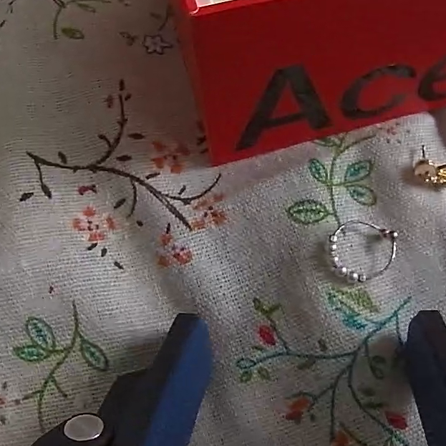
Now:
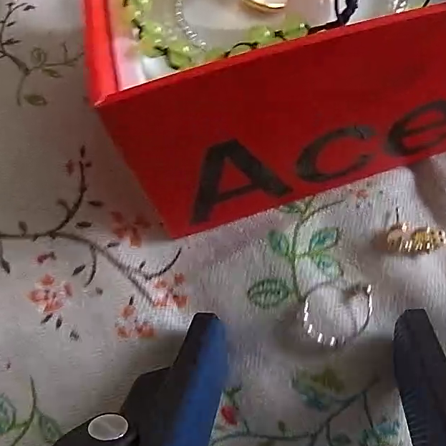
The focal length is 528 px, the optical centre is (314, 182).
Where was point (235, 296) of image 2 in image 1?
[275, 213]
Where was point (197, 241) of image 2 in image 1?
[237, 168]
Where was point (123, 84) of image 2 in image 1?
[199, 3]
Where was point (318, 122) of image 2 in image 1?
[371, 57]
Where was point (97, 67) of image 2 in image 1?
out of view
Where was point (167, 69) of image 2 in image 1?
out of view
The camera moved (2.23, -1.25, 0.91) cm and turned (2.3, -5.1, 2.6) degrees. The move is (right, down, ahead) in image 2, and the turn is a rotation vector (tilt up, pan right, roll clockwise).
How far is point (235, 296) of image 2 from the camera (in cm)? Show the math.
In image 1: (275, 213)
Lens distortion: small
Corrected for the turn = (275, 213) rotated by (-2.3, 5.1, -2.6) degrees = (324, 235)
Disparity in x = 324 - 235 = 89 px
Pixels from centre = 324 - 314 = 10 px
Depth = (focal length × move right - pixels from centre × move ahead) / disparity = (528 × 2.23 - 10 × 0.91) / 89 = (1177.44 - 9.1) / 89 = 1168.34 / 89 = 13.1 cm
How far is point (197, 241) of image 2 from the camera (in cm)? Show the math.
In image 1: (237, 168)
Lens distortion: small
Corrected for the turn = (237, 168) rotated by (-2.3, 5.1, -2.6) degrees = (284, 192)
Disparity in x = 284 - 197 = 87 px
Pixels from centre = 284 - 314 = -30 px
Depth = (focal length × move right - pixels from centre × move ahead) / disparity = (528 × 2.23 - (-30) × 0.91) / 87 = (1177.44 - (-27.3)) / 87 = 1204.74 / 87 = 13.8 cm
